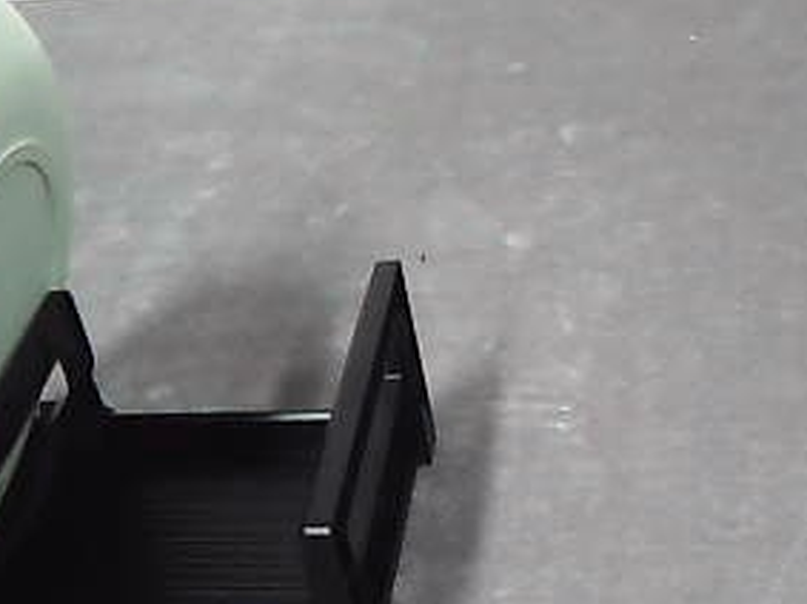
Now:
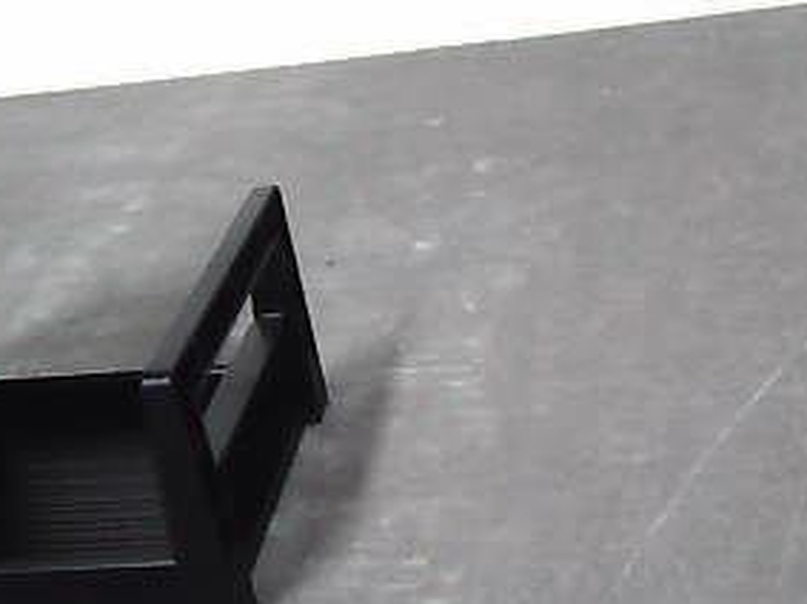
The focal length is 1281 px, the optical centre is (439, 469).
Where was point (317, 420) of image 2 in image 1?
[427, 462]
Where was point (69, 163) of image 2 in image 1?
[144, 101]
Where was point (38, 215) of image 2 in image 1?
[121, 170]
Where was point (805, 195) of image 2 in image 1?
out of view
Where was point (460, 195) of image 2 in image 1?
[548, 173]
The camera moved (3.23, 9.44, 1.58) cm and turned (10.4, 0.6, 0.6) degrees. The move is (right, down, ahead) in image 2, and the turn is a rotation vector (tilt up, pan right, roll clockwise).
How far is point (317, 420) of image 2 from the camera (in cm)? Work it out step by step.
Same point in image 1: (427, 462)
Lens distortion: small
Corrected for the turn = (427, 462) rotated by (-10.4, -0.6, -0.6) degrees = (414, 697)
Shift in y = 697 - 420 = 277 px
Pixels from centre = 697 - 469 = 228 px
Depth = (focal length · move down - pixels from centre · move ahead) / shift = (1281 · 9.44 - 228 · 1.58) / 277 = (12092.64 - 360.24) / 277 = 11732.4 / 277 = 42.4 cm
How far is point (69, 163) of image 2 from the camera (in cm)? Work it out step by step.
Same point in image 1: (144, 101)
Lens distortion: small
Corrected for the turn = (144, 101) rotated by (-10.4, -0.6, -0.6) degrees = (138, 345)
Shift in y = 345 - 163 = 182 px
Pixels from centre = 345 - 469 = -124 px
Depth = (focal length · move down - pixels from centre · move ahead) / shift = (1281 · 9.44 - (-124) · 1.58) / 182 = (12092.64 - (-195.92)) / 182 = 12288.56 / 182 = 67.5 cm
